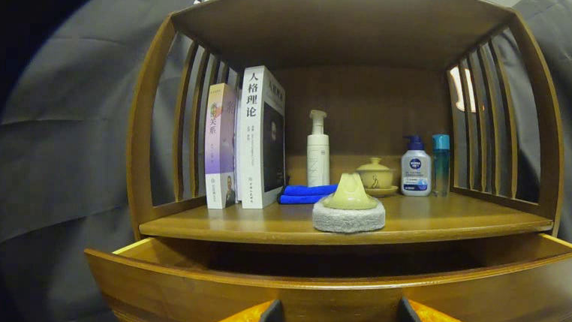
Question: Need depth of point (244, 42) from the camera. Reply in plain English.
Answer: That's 0.459 m.

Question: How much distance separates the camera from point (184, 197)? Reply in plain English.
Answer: Maybe 0.400 m.

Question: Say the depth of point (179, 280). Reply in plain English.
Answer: Roughly 0.149 m.

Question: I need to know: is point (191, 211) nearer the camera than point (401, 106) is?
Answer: yes

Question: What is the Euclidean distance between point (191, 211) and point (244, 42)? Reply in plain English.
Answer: Estimated: 0.387 m.

